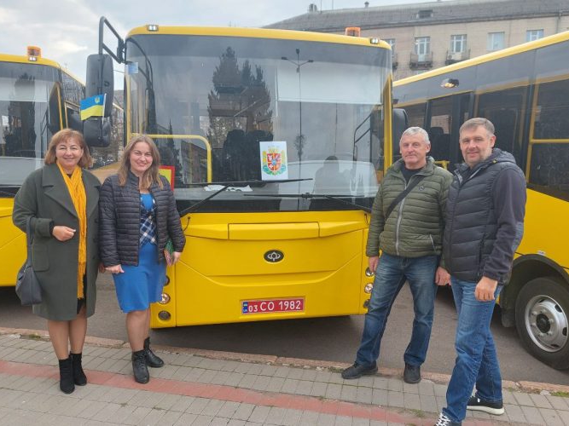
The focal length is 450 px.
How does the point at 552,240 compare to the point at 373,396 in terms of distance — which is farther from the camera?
the point at 552,240

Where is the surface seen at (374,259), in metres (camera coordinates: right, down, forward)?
(0.70, 0.36, 3.51)

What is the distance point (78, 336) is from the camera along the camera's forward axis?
132 inches

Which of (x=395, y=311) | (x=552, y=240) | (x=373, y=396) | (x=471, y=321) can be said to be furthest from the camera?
(x=395, y=311)

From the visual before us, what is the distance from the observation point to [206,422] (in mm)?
2995

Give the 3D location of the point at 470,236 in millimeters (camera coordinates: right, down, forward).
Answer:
(1097, 138, 2692)

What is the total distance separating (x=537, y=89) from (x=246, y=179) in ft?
9.89

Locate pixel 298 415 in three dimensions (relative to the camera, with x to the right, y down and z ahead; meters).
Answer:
(0.09, 1.38, 3.09)

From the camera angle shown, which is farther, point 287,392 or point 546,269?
point 546,269

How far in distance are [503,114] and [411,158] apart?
243 cm

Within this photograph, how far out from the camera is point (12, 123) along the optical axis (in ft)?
16.9

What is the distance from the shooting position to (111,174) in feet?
11.2

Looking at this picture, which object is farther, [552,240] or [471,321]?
[552,240]

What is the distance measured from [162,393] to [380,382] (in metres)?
1.66

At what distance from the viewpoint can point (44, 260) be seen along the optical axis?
3.05 metres

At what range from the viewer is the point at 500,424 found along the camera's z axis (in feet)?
9.90

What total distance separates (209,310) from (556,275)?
309 cm

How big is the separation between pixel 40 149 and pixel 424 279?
14.7 feet

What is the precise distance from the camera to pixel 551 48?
169 inches

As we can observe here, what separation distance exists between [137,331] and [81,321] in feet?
1.36

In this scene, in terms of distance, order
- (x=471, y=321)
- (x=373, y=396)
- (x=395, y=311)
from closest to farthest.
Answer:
(x=471, y=321) < (x=373, y=396) < (x=395, y=311)

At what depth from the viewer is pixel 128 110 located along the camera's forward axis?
381cm

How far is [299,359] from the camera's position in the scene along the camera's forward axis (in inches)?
158
